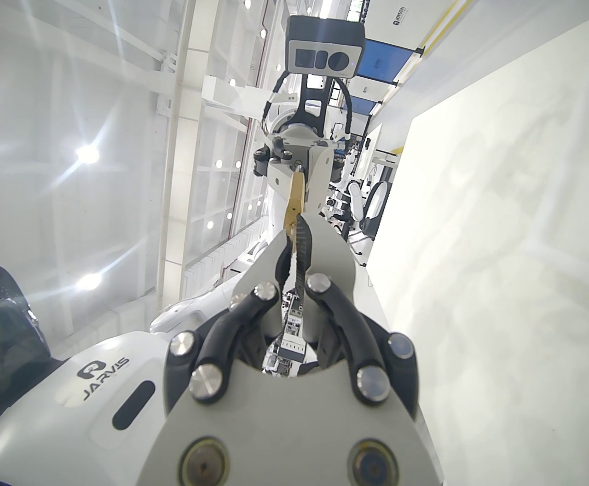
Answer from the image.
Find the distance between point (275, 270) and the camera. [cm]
About 9.8 centimeters from the camera.
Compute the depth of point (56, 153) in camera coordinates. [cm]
About 215.9 centimeters.
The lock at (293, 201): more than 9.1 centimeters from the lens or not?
yes
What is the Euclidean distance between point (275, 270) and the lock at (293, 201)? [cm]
It's about 5.5 centimeters.
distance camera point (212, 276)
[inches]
That's 208.2 inches.
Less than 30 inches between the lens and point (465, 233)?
yes
